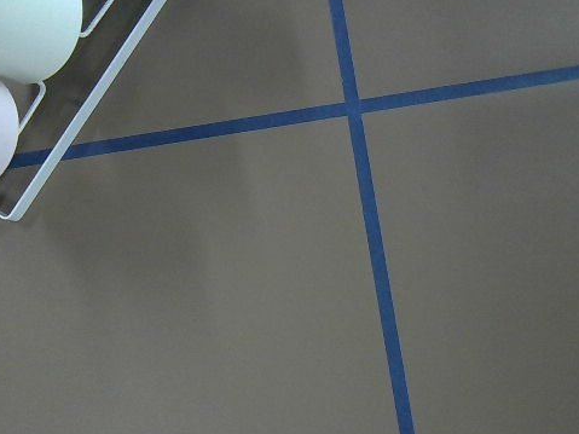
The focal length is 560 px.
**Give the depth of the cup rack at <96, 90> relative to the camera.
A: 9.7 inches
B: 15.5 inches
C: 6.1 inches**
B: 15.5 inches

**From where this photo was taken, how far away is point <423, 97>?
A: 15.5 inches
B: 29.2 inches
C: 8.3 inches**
A: 15.5 inches

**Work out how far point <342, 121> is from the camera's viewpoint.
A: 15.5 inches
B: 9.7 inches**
A: 15.5 inches

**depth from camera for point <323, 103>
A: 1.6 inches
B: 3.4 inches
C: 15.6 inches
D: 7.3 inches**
C: 15.6 inches

